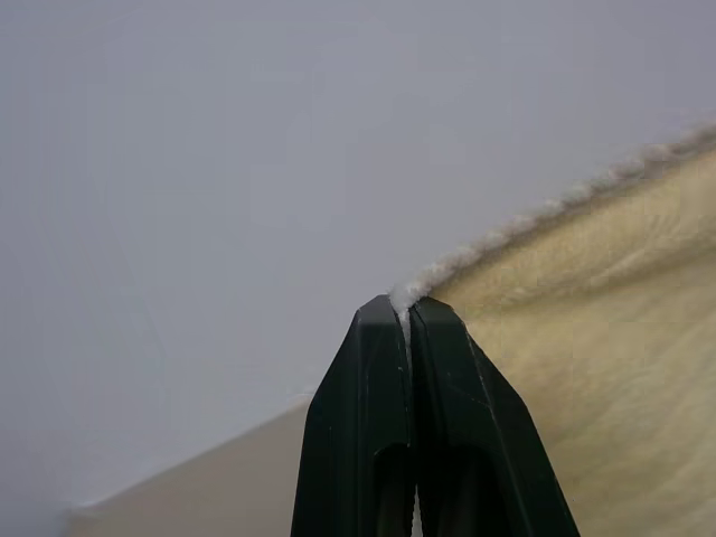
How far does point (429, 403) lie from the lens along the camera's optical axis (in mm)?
66

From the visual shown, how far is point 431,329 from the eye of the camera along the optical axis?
0.077m

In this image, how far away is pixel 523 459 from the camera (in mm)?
60

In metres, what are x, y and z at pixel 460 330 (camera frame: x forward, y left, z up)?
(0.078, -0.018, -0.011)

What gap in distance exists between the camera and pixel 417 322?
3.19 inches

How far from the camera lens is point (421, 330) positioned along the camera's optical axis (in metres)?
0.078

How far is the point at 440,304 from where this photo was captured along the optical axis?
0.090 m

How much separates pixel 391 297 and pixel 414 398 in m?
0.027

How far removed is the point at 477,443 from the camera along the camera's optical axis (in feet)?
0.196

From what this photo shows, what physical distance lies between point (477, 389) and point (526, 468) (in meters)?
0.012

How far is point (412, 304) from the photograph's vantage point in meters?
0.089

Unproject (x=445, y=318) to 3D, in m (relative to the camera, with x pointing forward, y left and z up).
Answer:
(0.082, -0.016, -0.009)

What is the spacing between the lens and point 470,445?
0.059 meters

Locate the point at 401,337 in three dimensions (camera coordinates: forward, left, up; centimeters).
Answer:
(7.6, -0.7, -1.1)
